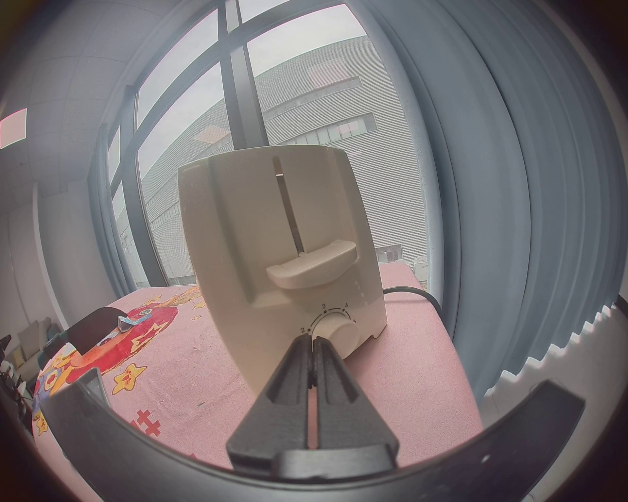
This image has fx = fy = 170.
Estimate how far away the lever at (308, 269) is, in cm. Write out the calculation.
Real size ≈ 4.7 cm
Edges: (272, 282), (357, 253)
Size in the image = √((357 − 272)² + (282 − 253)²) = 90 px
Depth = focal length × real size ÷ size in the image = 170 × 4.7 ÷ 90 = 8.9 cm
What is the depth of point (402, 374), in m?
0.092
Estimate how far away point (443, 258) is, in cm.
36.6
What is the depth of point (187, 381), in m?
0.112
